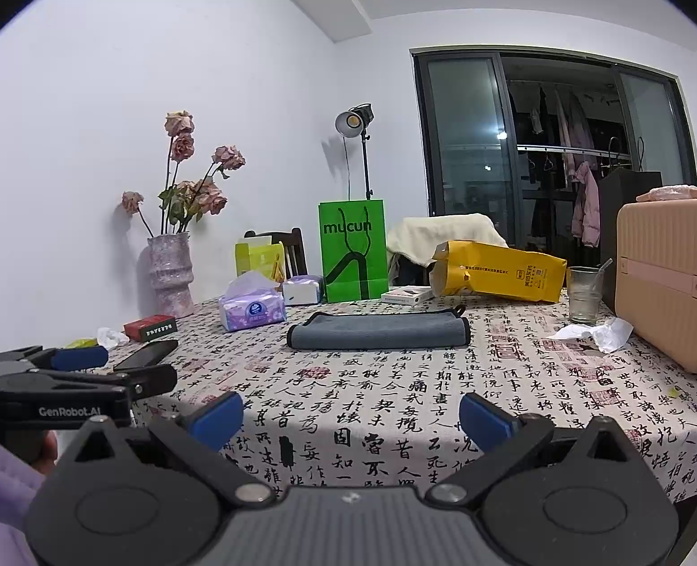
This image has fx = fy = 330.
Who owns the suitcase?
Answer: Can't tell from the photo.
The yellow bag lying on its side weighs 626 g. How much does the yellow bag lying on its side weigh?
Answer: It weighs 626 g.
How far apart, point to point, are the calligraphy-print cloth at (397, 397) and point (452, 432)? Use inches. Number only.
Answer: 3.7
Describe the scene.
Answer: A table covered with a calligraphy-print cloth holds a vase of flowers, tissue packs, bags, a grey folded item and a cup. Black gripper parts with blue pads are in the foreground. Behind the table are a white wall, a lamp on a stand and a sliding window with clothes hanging beyond it.
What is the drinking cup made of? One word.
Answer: Glass
